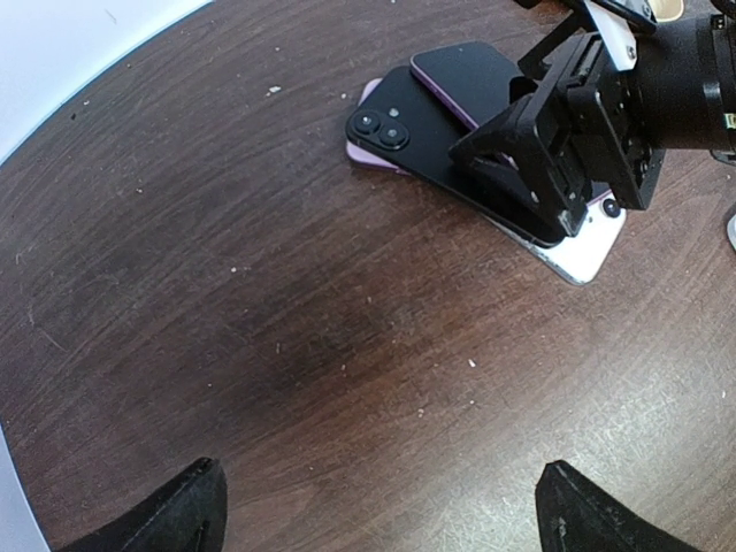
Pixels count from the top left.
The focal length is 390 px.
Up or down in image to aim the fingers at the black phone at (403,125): up
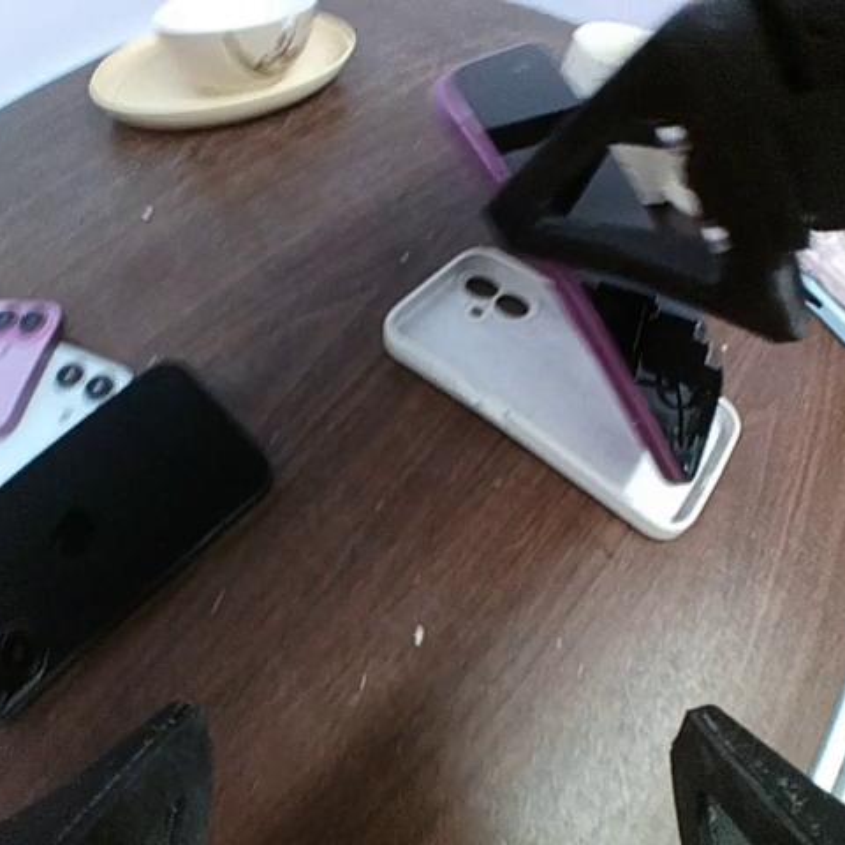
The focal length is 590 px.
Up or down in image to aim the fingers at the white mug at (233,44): up
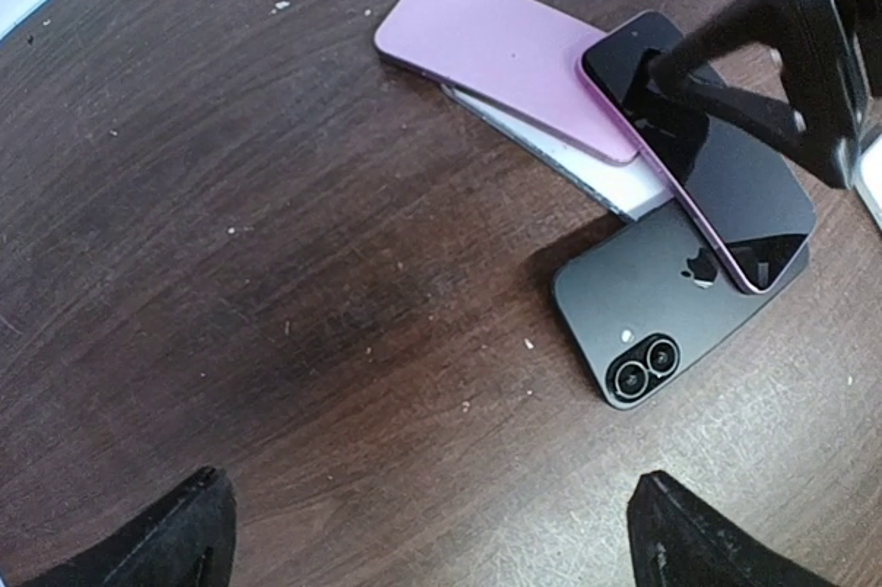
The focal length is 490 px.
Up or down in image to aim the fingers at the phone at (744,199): up
